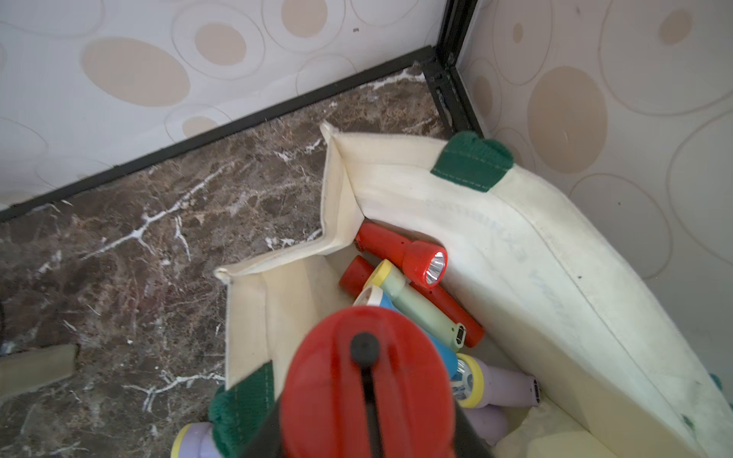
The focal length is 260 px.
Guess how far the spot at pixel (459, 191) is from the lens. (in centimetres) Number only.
18.3
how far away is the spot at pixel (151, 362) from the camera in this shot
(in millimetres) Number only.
369
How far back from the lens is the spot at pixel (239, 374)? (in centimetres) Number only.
14.6
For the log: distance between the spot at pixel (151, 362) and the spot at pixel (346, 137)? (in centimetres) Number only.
43.5
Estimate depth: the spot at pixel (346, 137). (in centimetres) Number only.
15.1
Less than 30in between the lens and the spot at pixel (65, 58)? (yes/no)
Yes
